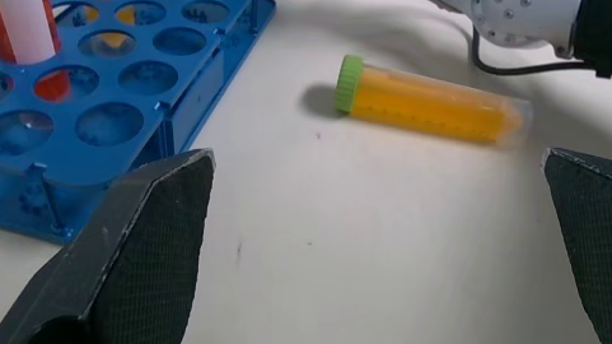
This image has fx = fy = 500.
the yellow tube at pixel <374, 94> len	11.9cm.
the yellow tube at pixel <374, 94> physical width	3.0cm.
